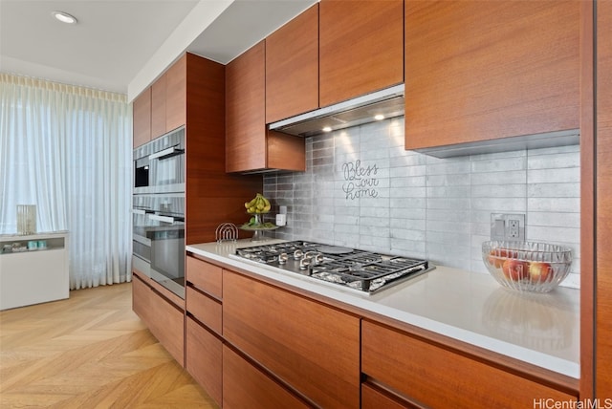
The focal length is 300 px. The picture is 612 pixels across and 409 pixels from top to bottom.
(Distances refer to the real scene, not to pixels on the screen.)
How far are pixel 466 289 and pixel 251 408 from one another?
1.10 metres

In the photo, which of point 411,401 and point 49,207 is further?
point 49,207

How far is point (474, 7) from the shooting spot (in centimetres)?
96

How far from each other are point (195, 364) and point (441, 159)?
1.83 m

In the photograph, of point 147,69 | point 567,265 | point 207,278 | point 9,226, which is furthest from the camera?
point 9,226

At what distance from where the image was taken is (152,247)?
100.0 inches

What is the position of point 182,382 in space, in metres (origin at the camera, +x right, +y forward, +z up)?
(-0.81, 2.00, -1.17)

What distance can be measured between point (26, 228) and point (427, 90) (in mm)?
4330

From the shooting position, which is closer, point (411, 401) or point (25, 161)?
point (411, 401)

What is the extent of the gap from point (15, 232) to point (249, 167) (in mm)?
3330

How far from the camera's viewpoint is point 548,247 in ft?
3.59

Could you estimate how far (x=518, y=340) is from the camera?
2.19ft

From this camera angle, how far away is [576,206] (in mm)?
1052

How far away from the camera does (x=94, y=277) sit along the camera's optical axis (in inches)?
159

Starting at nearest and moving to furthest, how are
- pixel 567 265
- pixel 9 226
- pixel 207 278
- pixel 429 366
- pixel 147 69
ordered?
pixel 429 366 → pixel 567 265 → pixel 207 278 → pixel 147 69 → pixel 9 226

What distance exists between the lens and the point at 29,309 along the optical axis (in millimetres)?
3307

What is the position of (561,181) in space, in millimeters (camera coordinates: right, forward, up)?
(908, 1082, 83)

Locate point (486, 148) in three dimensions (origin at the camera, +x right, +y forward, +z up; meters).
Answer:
(0.68, 1.15, 0.21)

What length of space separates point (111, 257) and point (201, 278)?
10.1ft

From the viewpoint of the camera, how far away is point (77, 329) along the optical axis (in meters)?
2.82

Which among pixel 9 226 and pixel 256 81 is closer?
pixel 256 81

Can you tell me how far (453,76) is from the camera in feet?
3.28

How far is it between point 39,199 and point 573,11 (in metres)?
4.79
